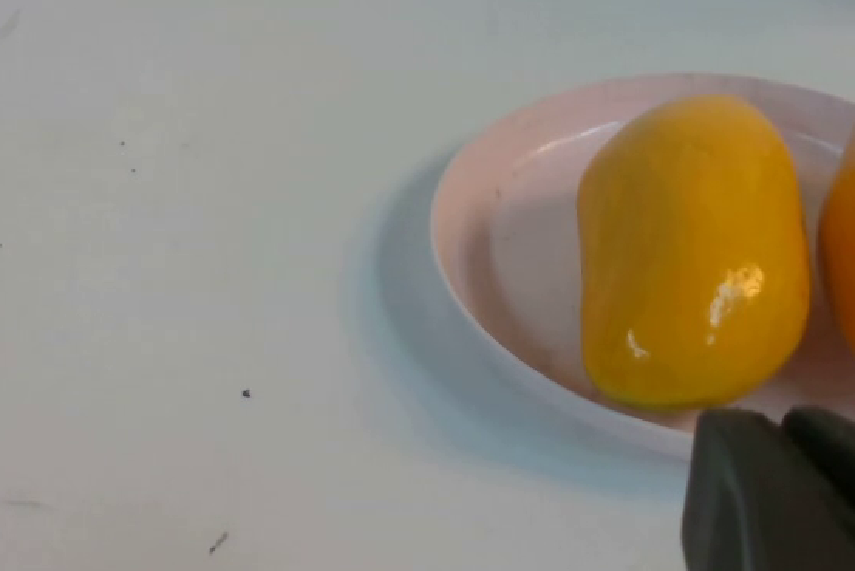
(1) Give me the width of the yellow mango at (x=696, y=283), please. Answer in cm.
Solution: 6.1
(2) Who is nearer to the camera, the pink plate at (x=503, y=229) or the yellow mango at (x=696, y=283)?
Solution: yellow mango
